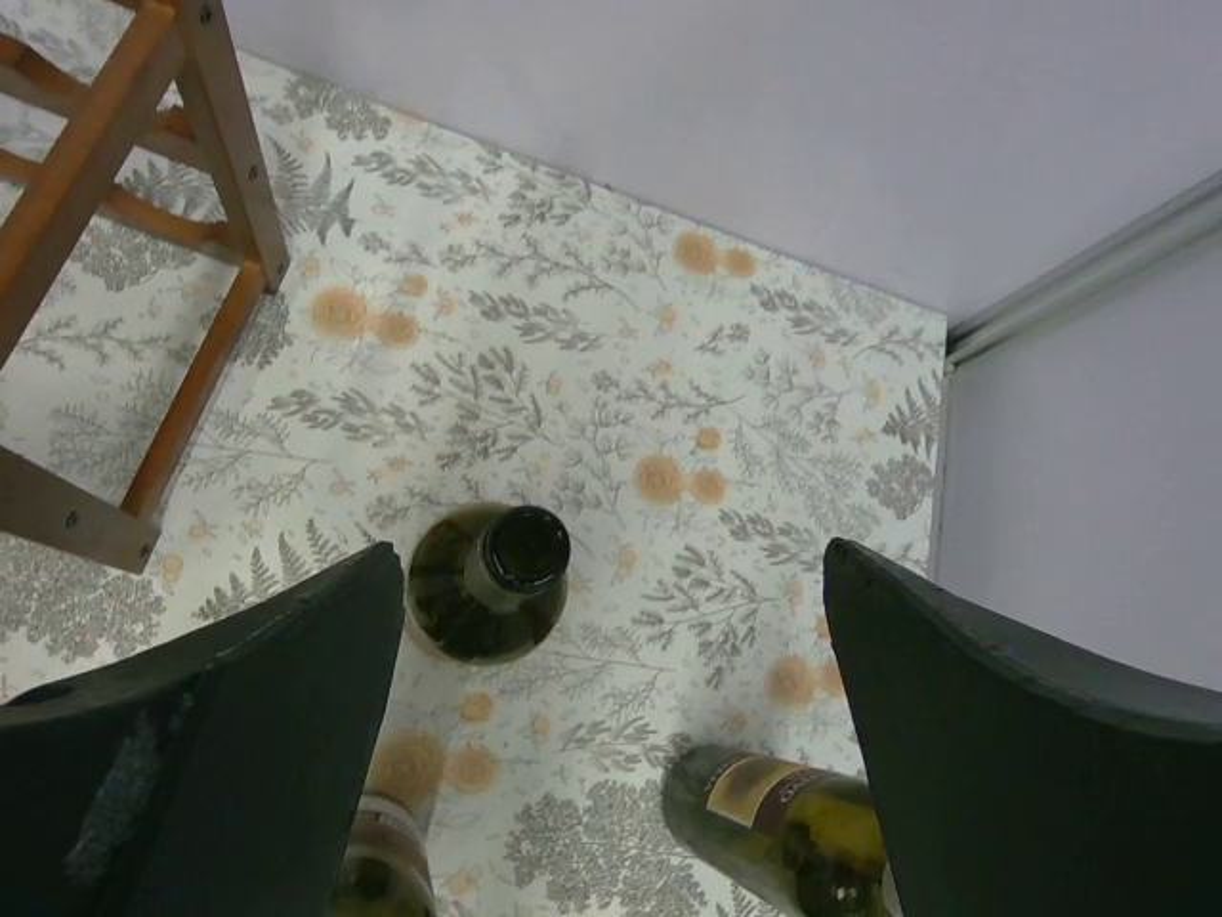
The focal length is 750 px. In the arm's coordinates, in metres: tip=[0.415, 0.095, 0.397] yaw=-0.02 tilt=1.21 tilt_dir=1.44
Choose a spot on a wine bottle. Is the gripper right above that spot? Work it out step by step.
Wine bottle: pixel (485, 572)
Spot straight below the gripper: (497, 645)
Gap right in the image ≈ -0.014 m
Gap up in the image ≈ 0.016 m
Image right, in the arm's axes = (cos(yaw), sin(yaw)) = (cos(-0.02), sin(-0.02)) = (1.000, -0.020)
Image up, in the arm's axes = (-sin(yaw), cos(yaw)) = (0.020, 1.000)
Move = gap right × image right + gap up × image up = -0.014 × (1.000, -0.020) + 0.016 × (0.020, 1.000) = (-0.014, 0.016) m
Goal = tip + move = (0.415, 0.095) + (-0.014, 0.016) = (0.401, 0.111) m
Distance to move = √((-0.014)² + 0.016²) = 0.021 m
Lined up (within 0.02 m)? 0.021 ≥ 0.02, so no
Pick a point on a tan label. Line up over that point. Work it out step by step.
Tan label: pixel (753, 788)
Spot straight below the gripper: (497, 645)
Gap right in the image ≈ 0.150 m
Gap up in the image ≈ -0.068 m
Image right, in the arm's axes = (cos(yaw), sin(yaw)) = (cos(-0.02), sin(-0.02)) = (1.000, -0.020)
Image up, in the arm's axes = (-sin(yaw), cos(yaw)) = (0.020, 1.000)
Move = gap right × image right + gap up × image up = 0.150 × (1.000, -0.020) + (-0.068) × (0.020, 1.000) = (0.149, -0.071) m
Goal = tip + move = (0.415, 0.095) + (0.149, -0.071) = (0.564, 0.024) m
Distance to move = √(0.149² + (-0.071)²) = 0.165 m
Lined up already (within 0.02 m)? 0.165 ≥ 0.02, so no
